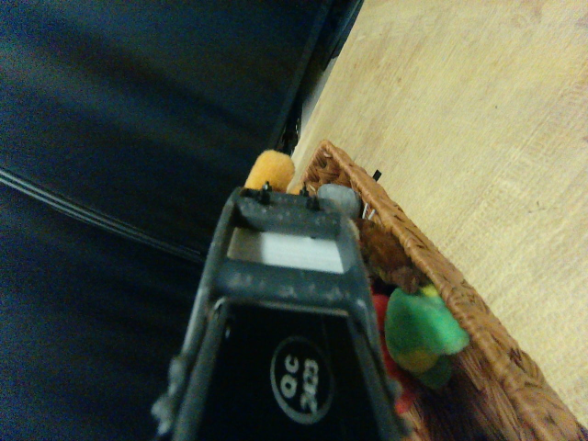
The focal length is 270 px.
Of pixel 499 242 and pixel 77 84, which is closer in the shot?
pixel 499 242

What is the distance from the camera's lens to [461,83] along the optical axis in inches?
9.06

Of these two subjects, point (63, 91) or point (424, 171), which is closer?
point (424, 171)

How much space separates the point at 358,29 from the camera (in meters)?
0.531

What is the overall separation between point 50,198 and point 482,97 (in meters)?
0.800

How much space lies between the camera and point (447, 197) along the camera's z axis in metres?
0.202

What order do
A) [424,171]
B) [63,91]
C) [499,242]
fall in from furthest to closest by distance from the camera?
[63,91] → [424,171] → [499,242]

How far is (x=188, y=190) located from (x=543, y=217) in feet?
2.100

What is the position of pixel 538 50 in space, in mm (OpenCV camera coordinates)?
(199, -104, 173)

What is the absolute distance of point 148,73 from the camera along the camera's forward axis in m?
0.585

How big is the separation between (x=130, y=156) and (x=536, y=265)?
2.258ft

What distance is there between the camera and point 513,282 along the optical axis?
14.2 cm

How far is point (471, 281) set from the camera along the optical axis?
0.535 feet

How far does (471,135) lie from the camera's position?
201 mm

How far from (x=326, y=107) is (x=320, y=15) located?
0.253 meters

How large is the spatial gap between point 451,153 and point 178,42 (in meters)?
0.586

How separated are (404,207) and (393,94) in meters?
0.170

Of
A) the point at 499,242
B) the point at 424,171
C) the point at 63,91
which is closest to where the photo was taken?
the point at 499,242

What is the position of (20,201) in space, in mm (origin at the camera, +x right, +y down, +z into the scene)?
(-557, 13, 610)

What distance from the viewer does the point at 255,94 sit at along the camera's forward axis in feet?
2.098

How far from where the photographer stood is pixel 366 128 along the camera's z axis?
0.361 metres

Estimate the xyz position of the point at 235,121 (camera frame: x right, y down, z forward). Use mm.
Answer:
(-72, -185, 648)

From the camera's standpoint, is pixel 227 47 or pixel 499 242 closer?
pixel 499 242
